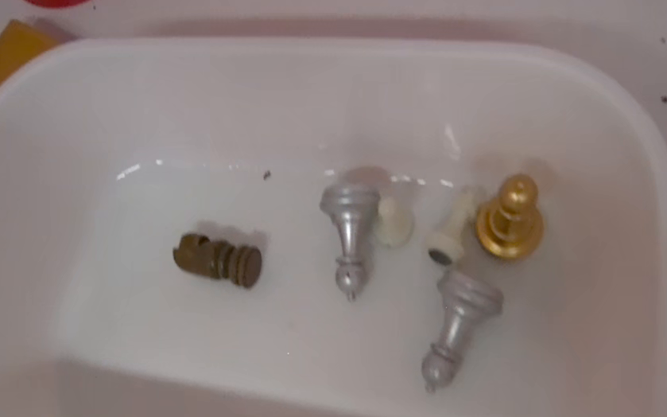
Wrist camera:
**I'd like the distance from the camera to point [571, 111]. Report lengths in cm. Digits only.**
18

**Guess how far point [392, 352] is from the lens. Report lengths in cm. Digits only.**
21

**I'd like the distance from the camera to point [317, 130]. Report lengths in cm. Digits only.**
24

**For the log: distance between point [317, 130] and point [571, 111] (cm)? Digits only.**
10

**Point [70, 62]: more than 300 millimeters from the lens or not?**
nope

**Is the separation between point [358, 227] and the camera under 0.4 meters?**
yep

